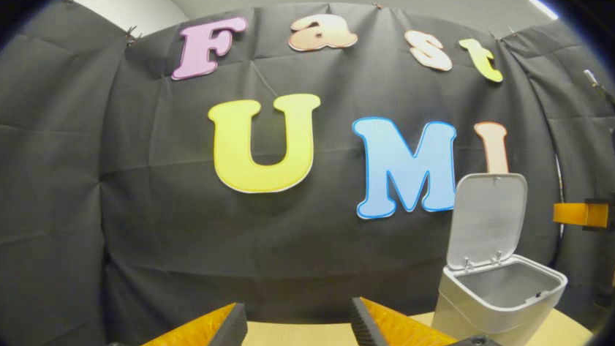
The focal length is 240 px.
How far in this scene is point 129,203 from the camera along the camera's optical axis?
2.135 feet

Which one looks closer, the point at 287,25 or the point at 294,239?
the point at 294,239

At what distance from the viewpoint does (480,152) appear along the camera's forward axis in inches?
28.68

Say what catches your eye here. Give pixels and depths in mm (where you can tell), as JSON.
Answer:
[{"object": "bin", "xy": [498, 301]}, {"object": "lid", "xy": [487, 220], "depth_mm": 371}, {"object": "cloth wall", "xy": [151, 224], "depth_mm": 646}]

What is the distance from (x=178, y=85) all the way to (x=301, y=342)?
3.453 feet

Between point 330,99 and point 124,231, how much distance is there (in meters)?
0.894

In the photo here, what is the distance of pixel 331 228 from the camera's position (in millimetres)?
663

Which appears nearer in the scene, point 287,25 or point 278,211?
point 278,211

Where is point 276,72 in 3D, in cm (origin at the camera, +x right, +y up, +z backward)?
(-9.8, 39.7, -73.4)

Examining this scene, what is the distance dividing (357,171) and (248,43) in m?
0.675

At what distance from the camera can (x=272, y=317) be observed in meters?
0.619

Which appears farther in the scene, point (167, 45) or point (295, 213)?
point (167, 45)

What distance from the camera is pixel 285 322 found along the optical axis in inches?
24.32

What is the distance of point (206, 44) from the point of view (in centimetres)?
76.2

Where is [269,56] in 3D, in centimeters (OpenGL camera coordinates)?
(-12.6, 48.2, -74.4)

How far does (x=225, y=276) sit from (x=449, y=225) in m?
0.773

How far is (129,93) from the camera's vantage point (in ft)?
2.341

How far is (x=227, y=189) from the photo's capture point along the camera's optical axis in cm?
67.3
